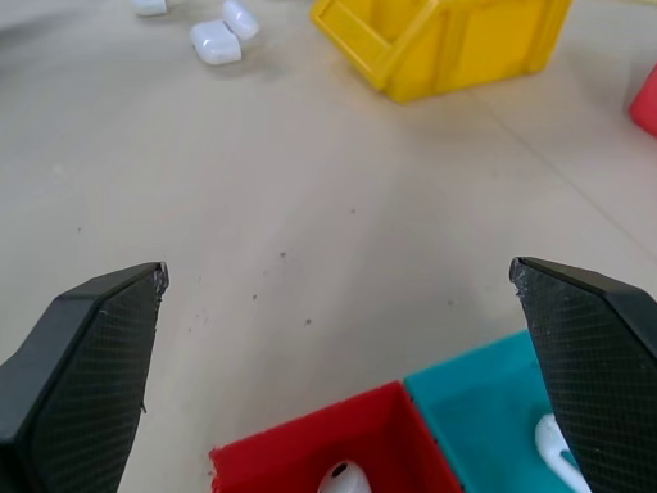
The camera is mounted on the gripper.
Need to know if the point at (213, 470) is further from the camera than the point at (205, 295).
no
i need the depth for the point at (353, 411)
about 19.6 cm
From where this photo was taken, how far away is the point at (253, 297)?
about 26.2 cm
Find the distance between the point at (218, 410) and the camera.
about 21.8 cm
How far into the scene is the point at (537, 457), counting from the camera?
about 20.9 cm
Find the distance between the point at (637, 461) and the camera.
about 6.7 cm
